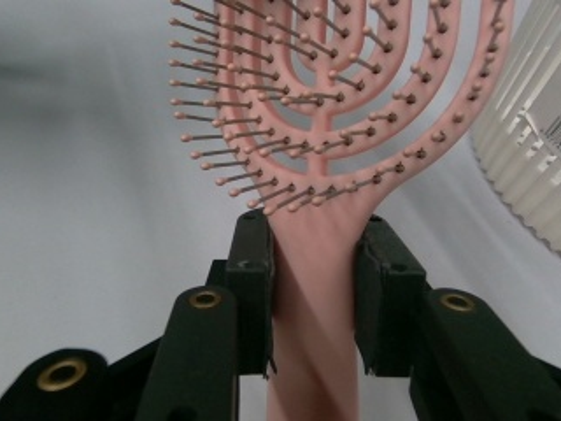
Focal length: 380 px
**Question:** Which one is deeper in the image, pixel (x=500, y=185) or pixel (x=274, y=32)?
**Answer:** pixel (x=500, y=185)

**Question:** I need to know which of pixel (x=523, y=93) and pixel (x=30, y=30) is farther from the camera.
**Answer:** pixel (x=30, y=30)

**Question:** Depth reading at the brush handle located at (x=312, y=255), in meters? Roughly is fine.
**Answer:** 0.08 m

